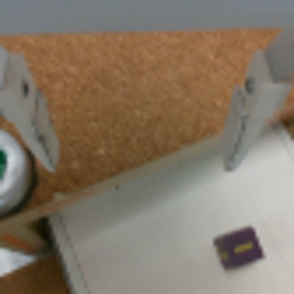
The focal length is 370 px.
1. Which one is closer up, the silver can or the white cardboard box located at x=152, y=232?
the silver can
